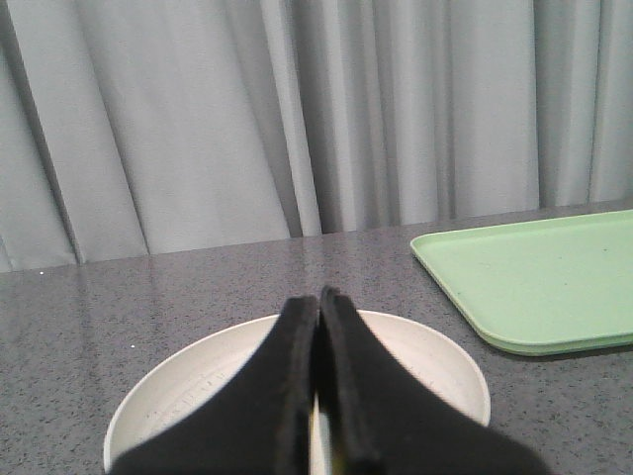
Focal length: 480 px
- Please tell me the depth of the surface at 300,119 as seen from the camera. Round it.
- about 0.62 meters
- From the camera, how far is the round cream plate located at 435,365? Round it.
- about 0.30 meters
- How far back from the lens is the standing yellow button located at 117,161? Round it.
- no standing yellow button visible
